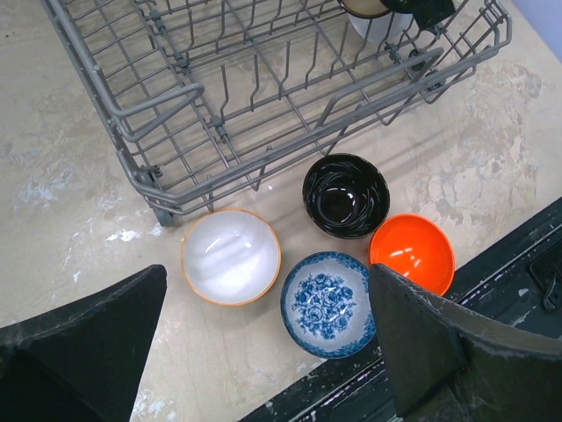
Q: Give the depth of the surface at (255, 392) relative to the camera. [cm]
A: 40
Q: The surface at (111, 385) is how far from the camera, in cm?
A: 10
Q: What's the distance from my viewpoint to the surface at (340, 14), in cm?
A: 57
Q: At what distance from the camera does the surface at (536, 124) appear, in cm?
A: 59
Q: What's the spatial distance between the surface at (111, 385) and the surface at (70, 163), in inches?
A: 17
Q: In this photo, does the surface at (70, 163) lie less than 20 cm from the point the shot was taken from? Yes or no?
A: No.
